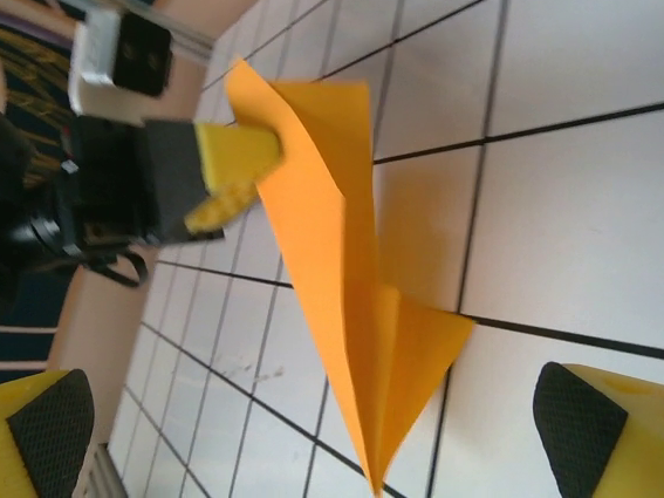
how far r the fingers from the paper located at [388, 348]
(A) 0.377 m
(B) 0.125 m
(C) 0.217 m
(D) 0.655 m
B
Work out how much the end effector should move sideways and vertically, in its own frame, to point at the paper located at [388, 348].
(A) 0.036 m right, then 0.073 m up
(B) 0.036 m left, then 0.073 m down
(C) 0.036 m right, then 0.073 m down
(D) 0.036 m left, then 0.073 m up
C
